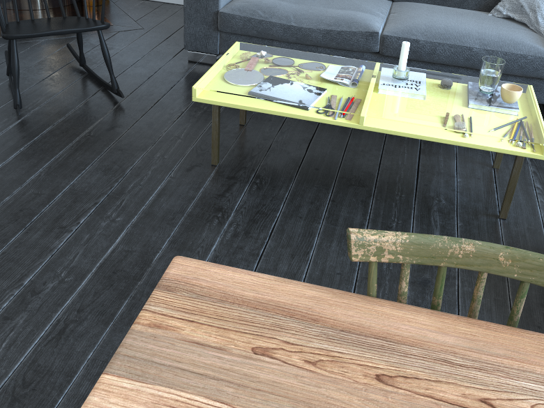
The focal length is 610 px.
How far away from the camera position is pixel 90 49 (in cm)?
383

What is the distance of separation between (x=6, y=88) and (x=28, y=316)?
5.82ft

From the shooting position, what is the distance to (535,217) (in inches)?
100

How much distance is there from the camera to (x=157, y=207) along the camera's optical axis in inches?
96.6

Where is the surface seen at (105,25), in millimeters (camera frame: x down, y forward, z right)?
(-904, 3059, -844)

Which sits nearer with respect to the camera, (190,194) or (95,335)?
(95,335)

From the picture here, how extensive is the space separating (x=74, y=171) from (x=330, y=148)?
3.83 ft

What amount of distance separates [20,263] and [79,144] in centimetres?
84

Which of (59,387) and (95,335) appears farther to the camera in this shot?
(95,335)

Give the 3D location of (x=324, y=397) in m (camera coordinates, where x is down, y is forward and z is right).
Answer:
(0.26, 0.87, 0.07)

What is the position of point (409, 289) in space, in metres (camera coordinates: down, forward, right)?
(0.29, 2.14, 0.47)

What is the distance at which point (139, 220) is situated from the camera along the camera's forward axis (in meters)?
2.37

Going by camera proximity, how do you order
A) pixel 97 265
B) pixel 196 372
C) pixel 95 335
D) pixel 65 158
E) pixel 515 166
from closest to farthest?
pixel 196 372
pixel 95 335
pixel 97 265
pixel 515 166
pixel 65 158

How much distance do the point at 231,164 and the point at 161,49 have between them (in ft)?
4.98

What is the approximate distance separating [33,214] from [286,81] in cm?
998

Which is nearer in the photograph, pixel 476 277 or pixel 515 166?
pixel 476 277

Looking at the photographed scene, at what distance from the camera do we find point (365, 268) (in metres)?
2.22

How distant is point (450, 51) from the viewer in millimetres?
3271

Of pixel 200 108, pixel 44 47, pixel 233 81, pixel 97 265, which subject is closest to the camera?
pixel 97 265

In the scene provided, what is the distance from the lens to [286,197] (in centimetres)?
259

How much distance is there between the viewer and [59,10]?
4.44 m

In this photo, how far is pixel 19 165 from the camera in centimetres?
265

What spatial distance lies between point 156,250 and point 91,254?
0.22 metres
